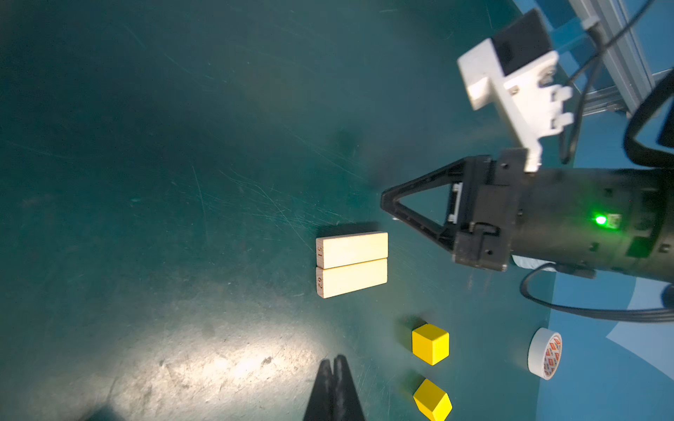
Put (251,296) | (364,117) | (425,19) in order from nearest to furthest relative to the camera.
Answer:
(251,296) < (364,117) < (425,19)

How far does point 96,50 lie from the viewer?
13.4 cm

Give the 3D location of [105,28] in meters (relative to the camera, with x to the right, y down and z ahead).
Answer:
(-0.129, -0.109, 0.135)

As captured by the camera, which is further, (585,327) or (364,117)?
(585,327)

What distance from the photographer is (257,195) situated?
0.608 ft

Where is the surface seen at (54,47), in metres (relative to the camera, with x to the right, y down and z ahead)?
(-0.148, -0.093, 0.126)

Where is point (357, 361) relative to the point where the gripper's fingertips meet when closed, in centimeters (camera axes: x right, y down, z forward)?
(2.8, 7.7, 15.8)

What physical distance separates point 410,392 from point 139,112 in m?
0.374

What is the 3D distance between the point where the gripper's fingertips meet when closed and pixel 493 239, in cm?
11.6

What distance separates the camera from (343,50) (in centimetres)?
21.3

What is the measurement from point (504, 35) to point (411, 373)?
1.048 ft

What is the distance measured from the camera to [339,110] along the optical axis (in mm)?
216

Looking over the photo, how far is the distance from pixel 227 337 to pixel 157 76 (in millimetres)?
174

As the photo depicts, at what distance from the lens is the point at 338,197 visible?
22.3 cm

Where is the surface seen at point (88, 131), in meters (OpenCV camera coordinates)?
(-0.139, -0.055, 0.135)

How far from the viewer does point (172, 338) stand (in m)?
0.164

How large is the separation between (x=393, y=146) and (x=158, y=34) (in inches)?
8.07

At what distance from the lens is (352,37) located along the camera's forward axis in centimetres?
21.6

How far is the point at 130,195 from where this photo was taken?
0.481 ft

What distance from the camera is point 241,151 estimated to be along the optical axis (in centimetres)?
17.7

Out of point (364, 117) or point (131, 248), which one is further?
point (364, 117)

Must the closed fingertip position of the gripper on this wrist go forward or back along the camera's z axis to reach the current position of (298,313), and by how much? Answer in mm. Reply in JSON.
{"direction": "forward", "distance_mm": 118}

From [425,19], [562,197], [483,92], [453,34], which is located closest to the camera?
[562,197]

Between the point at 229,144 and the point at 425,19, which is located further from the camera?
the point at 425,19

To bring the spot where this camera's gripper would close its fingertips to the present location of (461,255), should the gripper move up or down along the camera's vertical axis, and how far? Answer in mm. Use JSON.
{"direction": "up", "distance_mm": 37}

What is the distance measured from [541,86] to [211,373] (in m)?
0.297
